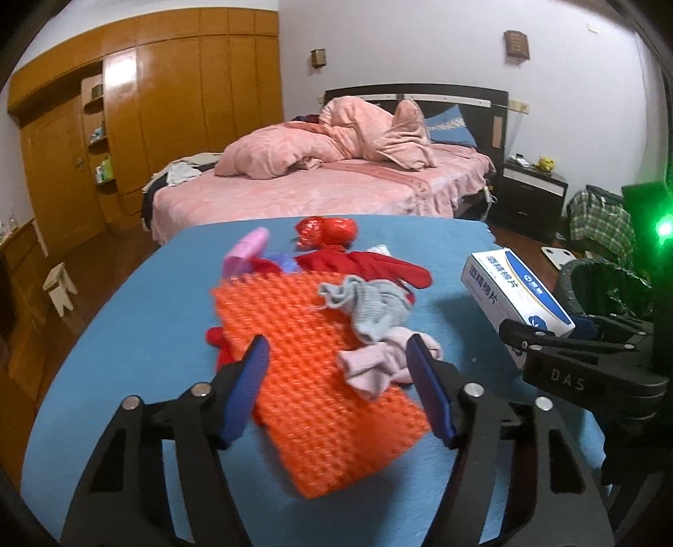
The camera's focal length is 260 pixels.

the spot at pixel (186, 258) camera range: 36 cm.
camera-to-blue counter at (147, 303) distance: 27 cm.
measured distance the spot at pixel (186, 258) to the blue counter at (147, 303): 11 cm.
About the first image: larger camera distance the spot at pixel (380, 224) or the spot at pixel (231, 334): The spot at pixel (380, 224).
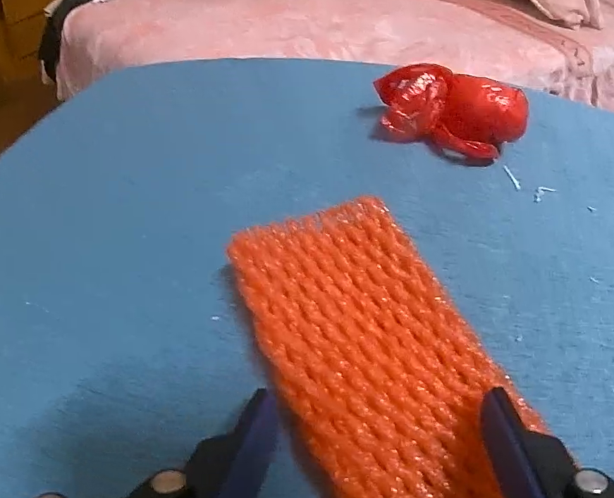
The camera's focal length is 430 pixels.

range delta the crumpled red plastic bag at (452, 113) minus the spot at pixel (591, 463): 11 cm.
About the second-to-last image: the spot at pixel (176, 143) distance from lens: 215 cm.
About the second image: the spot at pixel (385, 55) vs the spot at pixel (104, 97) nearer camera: The spot at pixel (104, 97).
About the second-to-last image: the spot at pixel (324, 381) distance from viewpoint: 14 cm.
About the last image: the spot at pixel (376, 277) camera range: 14 cm.
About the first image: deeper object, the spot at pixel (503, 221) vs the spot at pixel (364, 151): The spot at pixel (503, 221).
